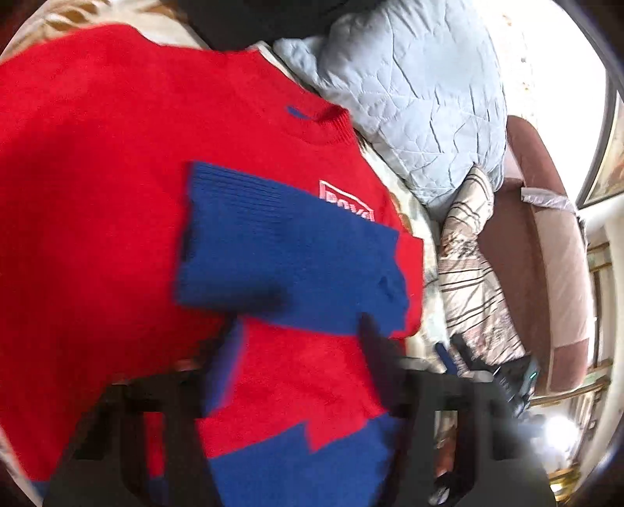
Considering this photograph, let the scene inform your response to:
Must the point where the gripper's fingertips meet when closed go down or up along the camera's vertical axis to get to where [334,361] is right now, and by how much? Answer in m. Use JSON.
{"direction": "down", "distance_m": 0.044}

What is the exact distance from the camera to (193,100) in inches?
4.67

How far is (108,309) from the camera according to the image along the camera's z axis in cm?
7.5

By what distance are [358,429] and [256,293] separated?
156 millimetres

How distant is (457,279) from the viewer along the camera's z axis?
17.26 inches

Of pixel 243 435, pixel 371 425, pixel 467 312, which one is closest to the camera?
pixel 243 435

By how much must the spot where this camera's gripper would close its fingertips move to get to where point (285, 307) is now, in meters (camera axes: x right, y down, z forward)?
(-0.009, -0.003, 0.010)

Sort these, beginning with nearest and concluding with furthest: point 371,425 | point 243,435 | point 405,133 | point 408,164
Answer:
point 243,435 → point 371,425 → point 405,133 → point 408,164

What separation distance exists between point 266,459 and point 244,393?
49 mm

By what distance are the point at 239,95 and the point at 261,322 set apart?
161 millimetres

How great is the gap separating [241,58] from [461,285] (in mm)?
546

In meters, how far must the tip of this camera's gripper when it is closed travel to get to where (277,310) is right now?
0.015

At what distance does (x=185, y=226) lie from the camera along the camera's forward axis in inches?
4.31

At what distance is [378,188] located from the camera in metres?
0.273

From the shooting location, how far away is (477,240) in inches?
24.66

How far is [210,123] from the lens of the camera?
127mm

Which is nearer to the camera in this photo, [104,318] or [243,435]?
[104,318]

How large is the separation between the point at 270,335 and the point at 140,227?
0.091 m

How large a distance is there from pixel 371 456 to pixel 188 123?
0.944 ft

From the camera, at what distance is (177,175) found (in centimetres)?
10.9

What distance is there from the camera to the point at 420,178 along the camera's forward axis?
391mm

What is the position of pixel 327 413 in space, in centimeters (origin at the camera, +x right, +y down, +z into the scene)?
(2.0, 11.8, 15.0)

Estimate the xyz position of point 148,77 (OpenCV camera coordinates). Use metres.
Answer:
(-0.092, -0.107, 0.092)

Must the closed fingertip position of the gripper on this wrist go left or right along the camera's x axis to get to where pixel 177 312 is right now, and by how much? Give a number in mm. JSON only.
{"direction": "left", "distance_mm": 57}

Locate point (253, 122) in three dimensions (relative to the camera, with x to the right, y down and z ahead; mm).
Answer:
(-35, -97, 155)

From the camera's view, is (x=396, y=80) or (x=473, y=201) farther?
(x=473, y=201)

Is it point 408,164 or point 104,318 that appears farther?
point 408,164
